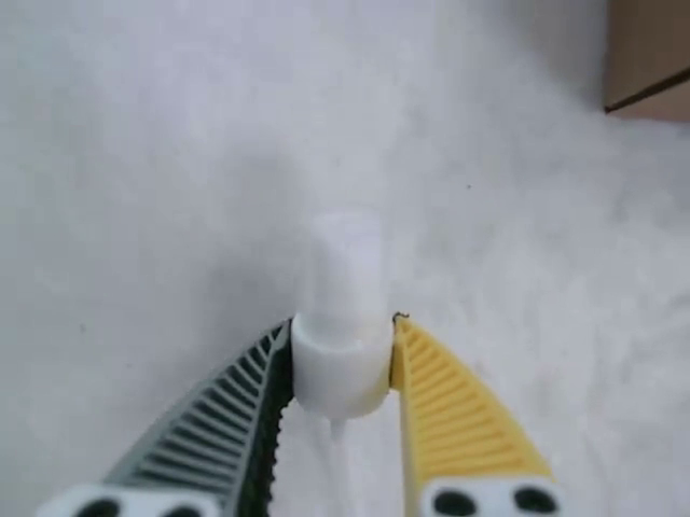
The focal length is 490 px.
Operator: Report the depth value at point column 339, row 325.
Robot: Roughly 10.9 centimetres.
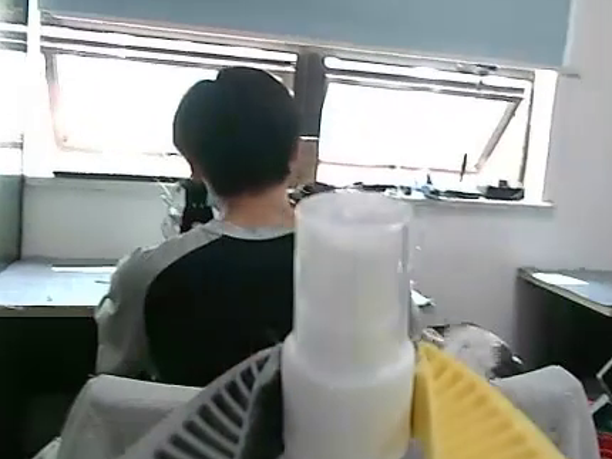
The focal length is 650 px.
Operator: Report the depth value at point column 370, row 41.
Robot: Roughly 218.7 centimetres.
